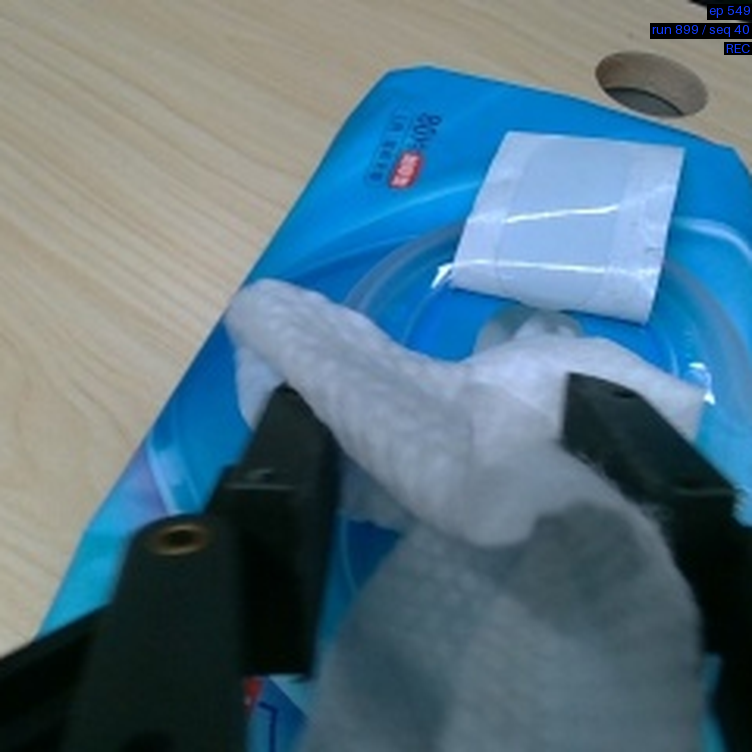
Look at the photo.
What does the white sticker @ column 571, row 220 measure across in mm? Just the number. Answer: 37
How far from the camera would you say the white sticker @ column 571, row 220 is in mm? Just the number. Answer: 134
